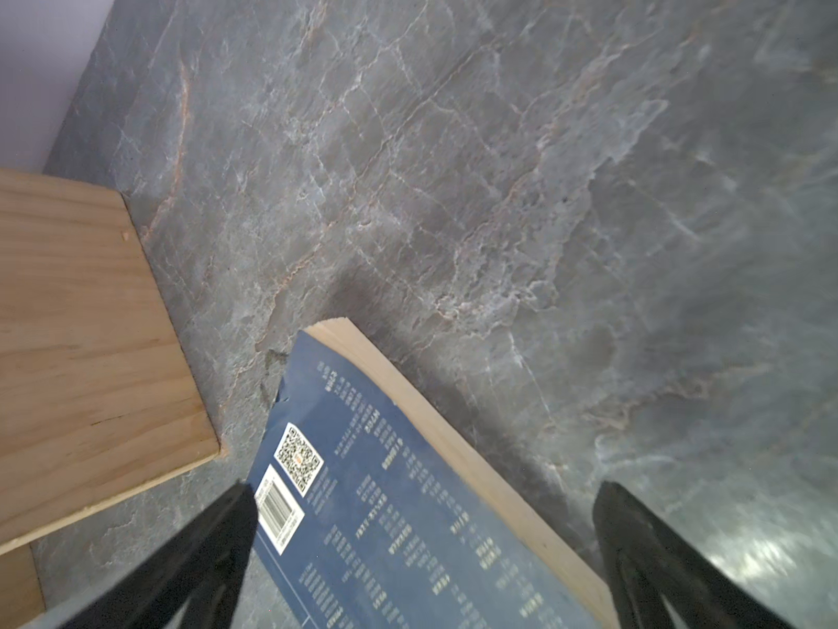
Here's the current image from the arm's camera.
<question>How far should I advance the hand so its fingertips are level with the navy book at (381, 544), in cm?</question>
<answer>Approximately 2.7 centimetres.</answer>
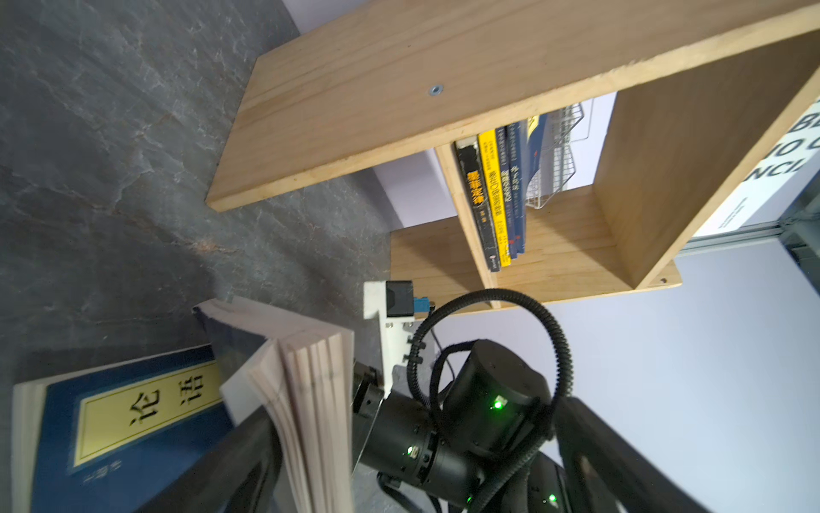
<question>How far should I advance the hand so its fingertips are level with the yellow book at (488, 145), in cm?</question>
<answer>Approximately 15.1 centimetres.</answer>
